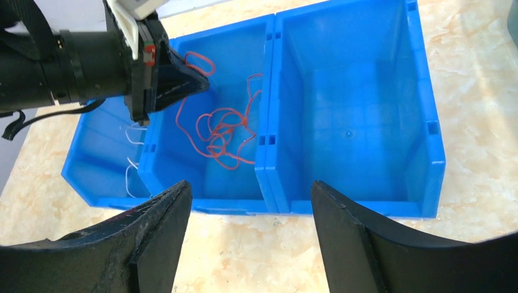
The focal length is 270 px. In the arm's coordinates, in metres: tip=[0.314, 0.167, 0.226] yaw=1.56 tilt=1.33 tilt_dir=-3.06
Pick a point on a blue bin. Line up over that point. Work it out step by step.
Blue bin: at (353, 137)
Spot straight below the gripper: (316, 232)
Gap right in the image ≈ 0.061 m
Gap up in the image ≈ 0.119 m
Image right, in the arm's axes = (cos(yaw), sin(yaw)) = (cos(1.56), sin(1.56)) = (0.011, 1.000)
Image up, in the arm's axes = (-sin(yaw), cos(yaw)) = (-1.000, 0.011)
Move = gap right * image right + gap up * image up = 0.061 * (0.011, 1.000) + 0.119 * (-1.000, 0.011) = (-0.118, 0.062) m
New position = tip + move = (0.314, 0.167) + (-0.118, 0.062) = (0.196, 0.229) m
Distance to move = sqrt((-0.118)^2 + 0.062^2) = 0.133 m
Lined up to begin with (within 0.02 m)? 0.133 >= 0.02, so no
